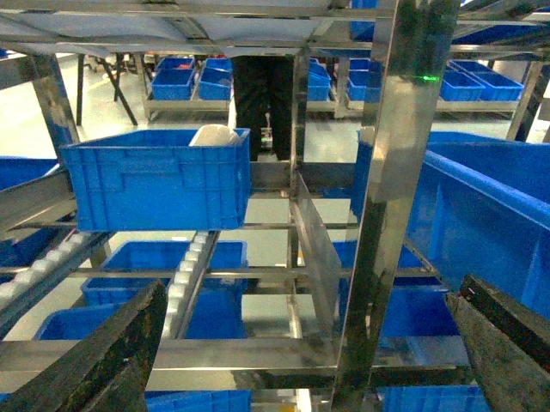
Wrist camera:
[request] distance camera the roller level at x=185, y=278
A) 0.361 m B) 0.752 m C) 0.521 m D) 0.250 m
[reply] C
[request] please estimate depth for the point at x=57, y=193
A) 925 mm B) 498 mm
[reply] A
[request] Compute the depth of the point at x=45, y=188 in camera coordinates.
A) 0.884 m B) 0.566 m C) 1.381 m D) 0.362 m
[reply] A
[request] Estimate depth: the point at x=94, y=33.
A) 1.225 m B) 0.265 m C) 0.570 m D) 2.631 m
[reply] C
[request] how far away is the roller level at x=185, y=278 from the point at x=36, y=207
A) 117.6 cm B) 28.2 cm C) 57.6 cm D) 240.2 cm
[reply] C
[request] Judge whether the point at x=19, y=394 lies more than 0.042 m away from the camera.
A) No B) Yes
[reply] B
